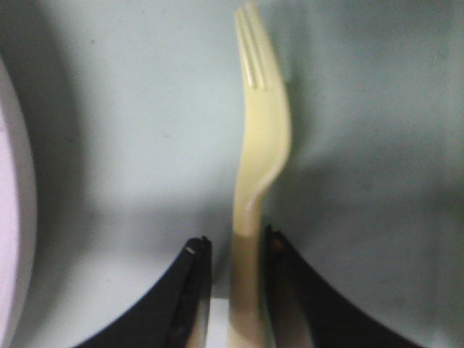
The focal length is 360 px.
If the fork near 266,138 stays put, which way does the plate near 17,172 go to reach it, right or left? Right.
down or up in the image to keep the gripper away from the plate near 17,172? Down.
